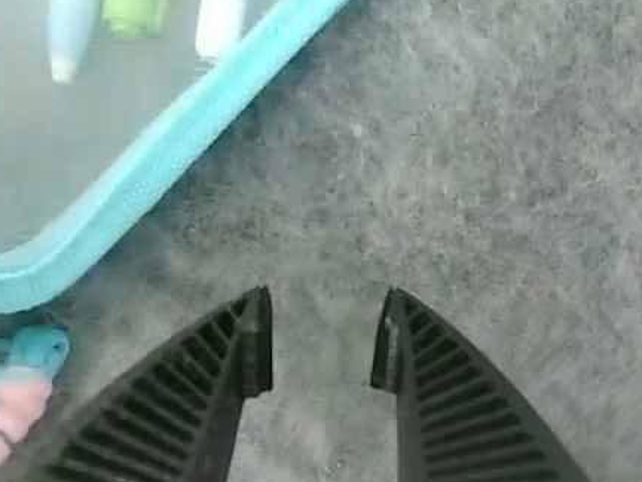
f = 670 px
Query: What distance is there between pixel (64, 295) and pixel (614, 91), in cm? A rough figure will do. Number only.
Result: 17
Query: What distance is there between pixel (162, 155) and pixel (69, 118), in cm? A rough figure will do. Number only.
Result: 3
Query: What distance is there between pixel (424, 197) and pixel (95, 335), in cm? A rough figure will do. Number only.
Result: 9
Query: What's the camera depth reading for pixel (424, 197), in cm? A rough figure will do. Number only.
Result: 18
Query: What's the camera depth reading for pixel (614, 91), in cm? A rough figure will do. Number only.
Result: 20
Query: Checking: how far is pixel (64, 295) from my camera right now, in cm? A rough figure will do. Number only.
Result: 17
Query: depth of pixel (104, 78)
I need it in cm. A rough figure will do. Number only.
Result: 17
